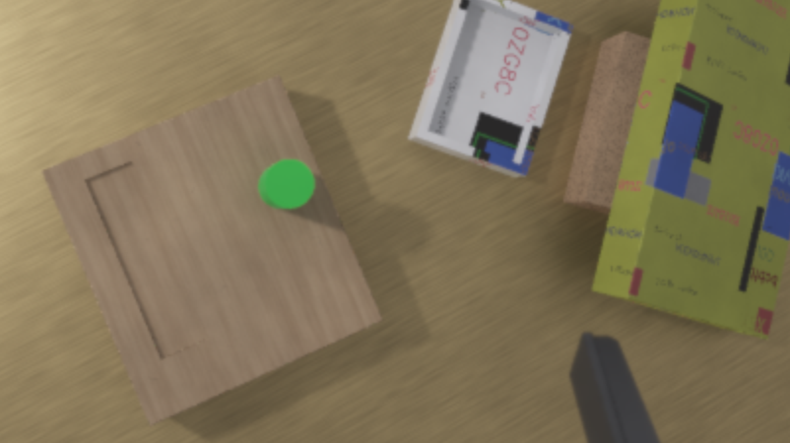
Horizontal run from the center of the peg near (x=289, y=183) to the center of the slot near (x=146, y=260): 7 cm
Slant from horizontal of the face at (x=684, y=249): 23 deg
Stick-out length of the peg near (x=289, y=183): 4 cm
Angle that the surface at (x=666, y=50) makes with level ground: 67 deg
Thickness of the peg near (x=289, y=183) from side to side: 2 cm
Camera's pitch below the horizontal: 77 deg
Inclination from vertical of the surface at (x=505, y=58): 90 deg
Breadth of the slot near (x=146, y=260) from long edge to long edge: 2 cm
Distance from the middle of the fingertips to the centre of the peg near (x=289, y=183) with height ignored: 5 cm
